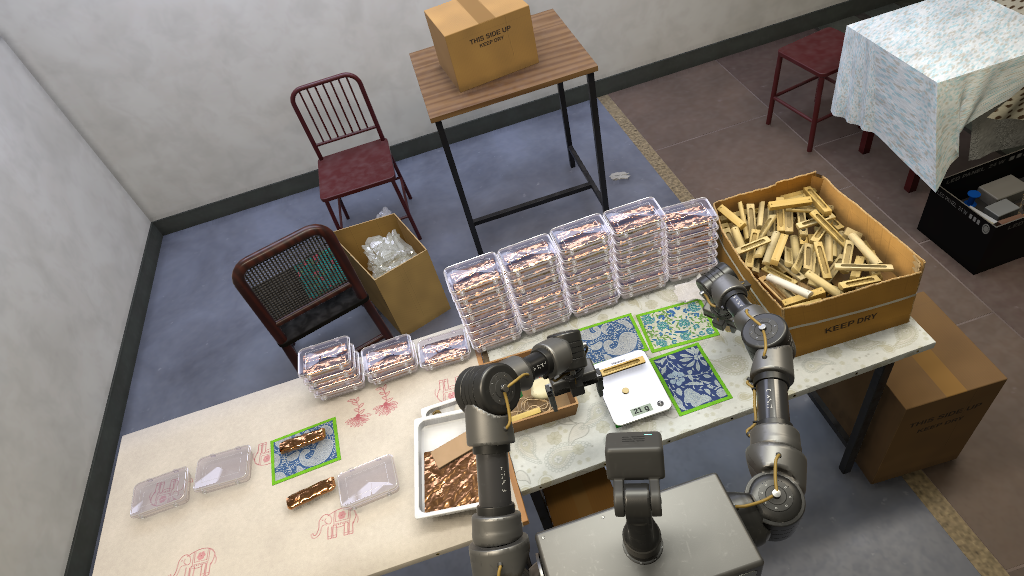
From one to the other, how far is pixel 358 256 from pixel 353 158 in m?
0.590

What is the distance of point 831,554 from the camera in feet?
6.964

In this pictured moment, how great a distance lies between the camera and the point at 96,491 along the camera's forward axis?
9.212 feet

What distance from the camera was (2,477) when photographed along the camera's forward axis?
2.365 metres

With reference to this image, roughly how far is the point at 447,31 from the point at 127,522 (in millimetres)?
2082

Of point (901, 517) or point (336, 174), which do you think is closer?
point (901, 517)

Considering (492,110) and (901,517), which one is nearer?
(901,517)

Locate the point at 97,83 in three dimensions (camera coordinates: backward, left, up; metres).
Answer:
(-3.461, 2.253, 1.111)

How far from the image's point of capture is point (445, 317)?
319.2 centimetres

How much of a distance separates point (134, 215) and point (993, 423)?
4479 millimetres

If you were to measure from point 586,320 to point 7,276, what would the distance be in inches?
98.02

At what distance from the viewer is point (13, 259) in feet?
9.133

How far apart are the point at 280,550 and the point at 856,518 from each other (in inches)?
73.43

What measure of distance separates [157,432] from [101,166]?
2395mm

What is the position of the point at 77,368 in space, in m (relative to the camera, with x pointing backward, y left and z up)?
(-2.963, 2.022, -0.375)

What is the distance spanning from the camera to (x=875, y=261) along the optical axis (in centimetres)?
173.2

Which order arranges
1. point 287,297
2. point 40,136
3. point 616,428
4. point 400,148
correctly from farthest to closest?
1. point 400,148
2. point 40,136
3. point 287,297
4. point 616,428

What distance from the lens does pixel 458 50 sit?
2.651 meters

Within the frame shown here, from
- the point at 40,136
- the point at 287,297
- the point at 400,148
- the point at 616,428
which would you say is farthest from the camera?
the point at 400,148

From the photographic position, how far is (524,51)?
9.060ft

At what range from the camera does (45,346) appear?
9.201ft

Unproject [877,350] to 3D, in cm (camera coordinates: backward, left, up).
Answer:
(-176.1, -101.1, -17.3)

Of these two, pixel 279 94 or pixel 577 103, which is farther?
pixel 577 103
